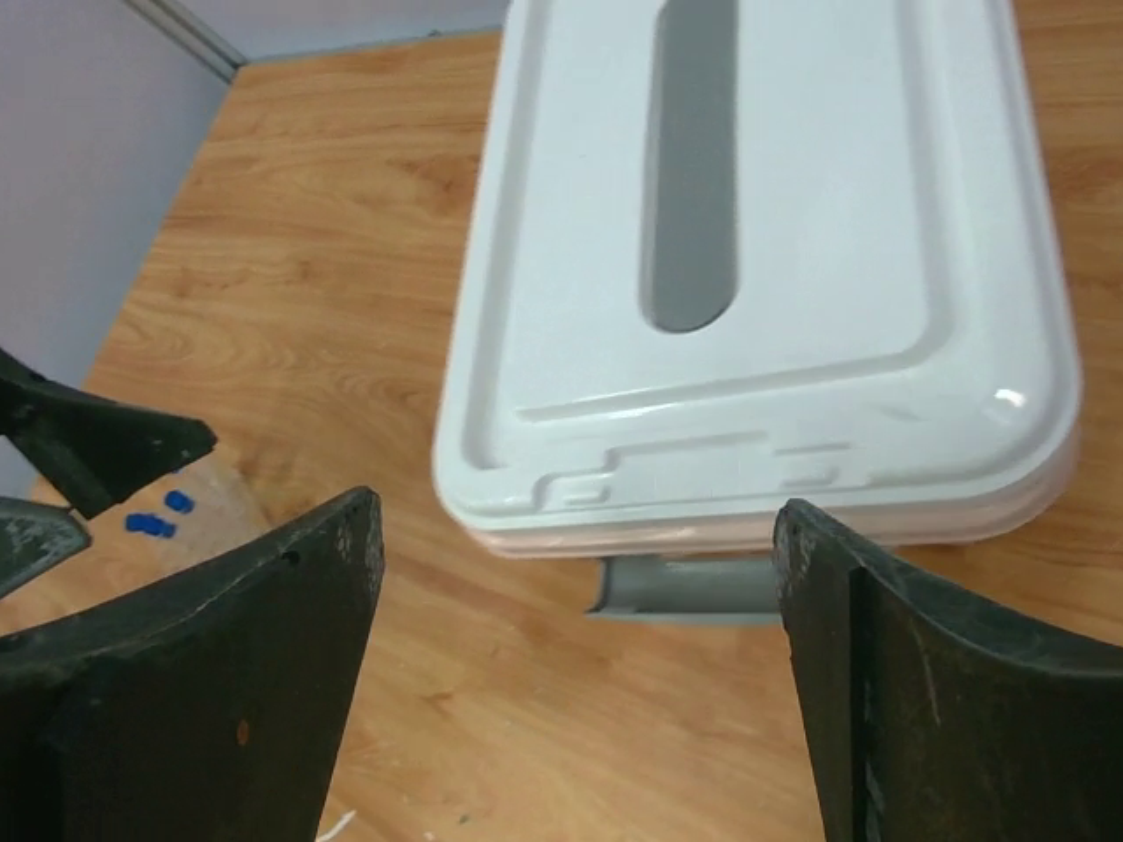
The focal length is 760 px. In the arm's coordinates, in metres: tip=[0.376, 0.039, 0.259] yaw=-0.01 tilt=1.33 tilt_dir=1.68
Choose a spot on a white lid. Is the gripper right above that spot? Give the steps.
White lid: at (869, 393)
Where the gripper would land: (747, 603)
Gap right in the image ~ 0.049 m
Gap up in the image ~ 0.050 m
Image right, in the arm's axes = (cos(yaw), sin(yaw)) = (cos(-0.01), sin(-0.01)) = (1.000, -0.010)
Image up, in the arm's axes = (-sin(yaw), cos(yaw)) = (0.010, 1.000)
Move = gap right * image right + gap up * image up = 0.049 * (1.000, -0.010) + 0.050 * (0.010, 1.000) = (0.050, 0.050) m
Goal = tip + move = (0.376, 0.039) + (0.050, 0.050) = (0.426, 0.089) m
Length of the move = sqrt(0.050**2 + 0.050**2) = 0.071 m
Lined up (within 0.02 m)? 0.071 >= 0.02, so no
